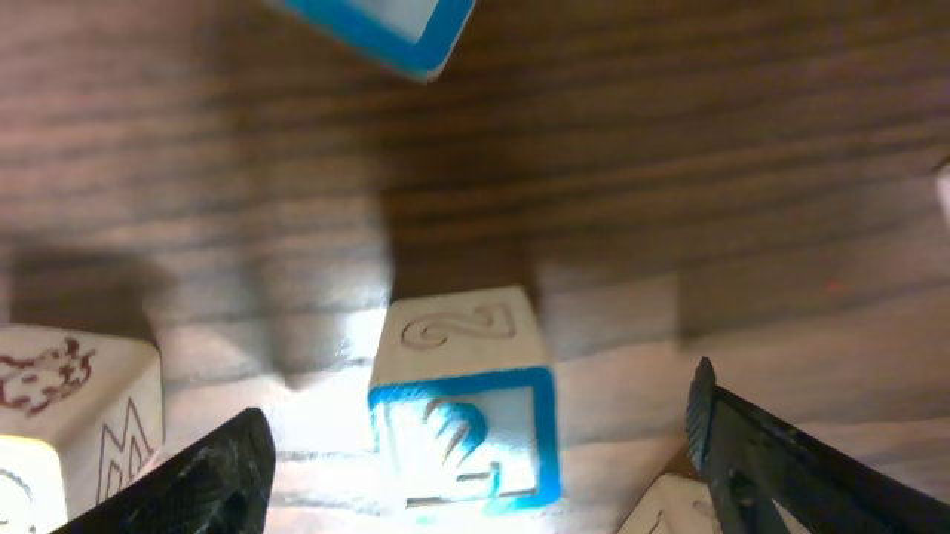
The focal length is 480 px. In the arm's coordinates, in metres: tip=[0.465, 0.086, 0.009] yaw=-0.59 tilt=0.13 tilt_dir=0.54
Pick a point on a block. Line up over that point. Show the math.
Block: pixel (463, 378)
Where the gripper would land: (469, 441)
Gap right in the picture ≈ -0.002 m
Gap up in the picture ≈ 0.023 m
Picture right, in the arm's axes = (cos(yaw), sin(yaw)) = (cos(-0.59), sin(-0.59)) = (0.831, -0.556)
Picture up, in the arm's axes = (-sin(yaw), cos(yaw)) = (0.556, 0.831)
Move = gap right × picture right + gap up × picture up = -0.002 × (0.831, -0.556) + 0.023 × (0.556, 0.831) = (0.011, 0.020) m
New position = tip + move = (0.465, 0.086) + (0.011, 0.020) = (0.476, 0.106) m
Length of the move = √(0.011² + 0.020²) = 0.023 m
Lined up already (within 0.02 m)? 0.023 ≥ 0.02, so no
